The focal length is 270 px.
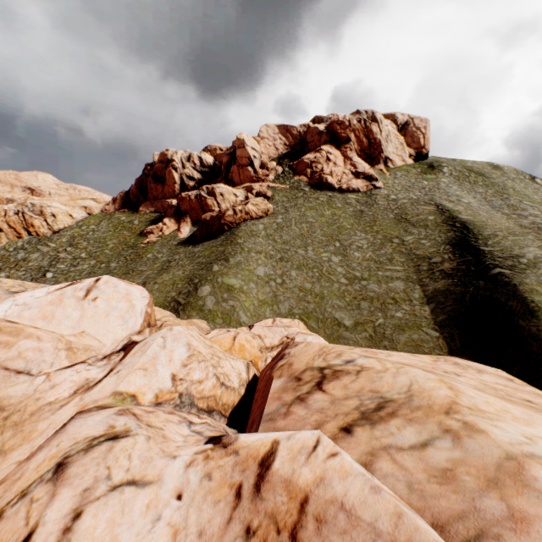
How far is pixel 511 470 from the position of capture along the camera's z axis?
3643mm

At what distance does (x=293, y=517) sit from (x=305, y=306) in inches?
865

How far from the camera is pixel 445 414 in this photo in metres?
4.96

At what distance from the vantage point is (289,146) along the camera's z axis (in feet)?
182

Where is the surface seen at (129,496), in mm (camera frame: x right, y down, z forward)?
(-2234, 3575, 4293)

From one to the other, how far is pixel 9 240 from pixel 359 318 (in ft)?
181

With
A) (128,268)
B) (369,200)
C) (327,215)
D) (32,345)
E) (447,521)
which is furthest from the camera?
(369,200)

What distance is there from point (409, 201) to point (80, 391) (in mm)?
45303

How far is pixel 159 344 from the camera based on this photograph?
870 cm

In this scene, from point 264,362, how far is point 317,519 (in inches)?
426

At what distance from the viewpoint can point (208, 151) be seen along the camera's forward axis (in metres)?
59.9

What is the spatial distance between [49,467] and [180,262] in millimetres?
28087

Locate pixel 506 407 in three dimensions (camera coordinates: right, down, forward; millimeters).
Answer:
(4444, 2587, 5125)

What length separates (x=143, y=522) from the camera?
4.02m

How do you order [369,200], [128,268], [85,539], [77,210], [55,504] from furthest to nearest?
[77,210], [369,200], [128,268], [55,504], [85,539]

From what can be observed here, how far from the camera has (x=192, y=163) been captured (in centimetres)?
5431

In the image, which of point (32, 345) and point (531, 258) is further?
point (531, 258)

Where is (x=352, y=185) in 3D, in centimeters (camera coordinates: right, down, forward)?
(1370, -1441, 4544)

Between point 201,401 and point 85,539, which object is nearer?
point 85,539

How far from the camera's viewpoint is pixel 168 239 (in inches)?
1596

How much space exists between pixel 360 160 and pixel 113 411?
52726mm

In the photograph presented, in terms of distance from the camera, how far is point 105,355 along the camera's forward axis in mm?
8852

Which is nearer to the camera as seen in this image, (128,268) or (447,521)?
(447,521)
